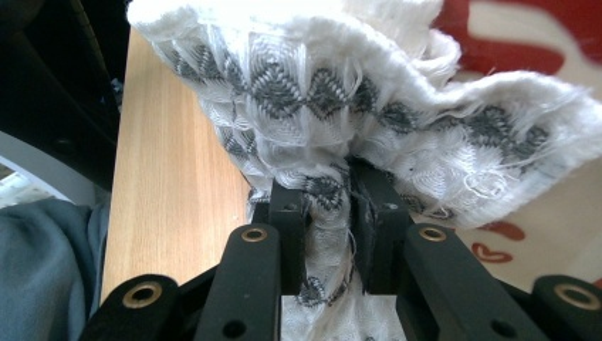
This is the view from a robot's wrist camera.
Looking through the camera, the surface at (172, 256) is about 19.6 cm away.
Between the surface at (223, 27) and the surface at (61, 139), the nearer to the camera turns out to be the surface at (223, 27).
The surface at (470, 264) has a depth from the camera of 6.1 cm.
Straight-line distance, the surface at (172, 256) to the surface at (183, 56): 15.4 cm.
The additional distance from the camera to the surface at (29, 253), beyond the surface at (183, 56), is 15.2 cm.
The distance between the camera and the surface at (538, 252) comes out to 12.5 cm.
